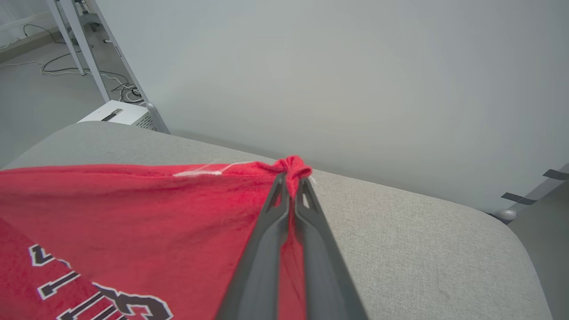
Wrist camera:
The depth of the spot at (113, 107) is 95.0 centimetres.
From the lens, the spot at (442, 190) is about 55.4 centimetres away.
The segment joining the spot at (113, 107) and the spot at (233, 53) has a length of 76.5 centimetres.
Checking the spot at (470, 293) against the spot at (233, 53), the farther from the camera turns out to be the spot at (233, 53).
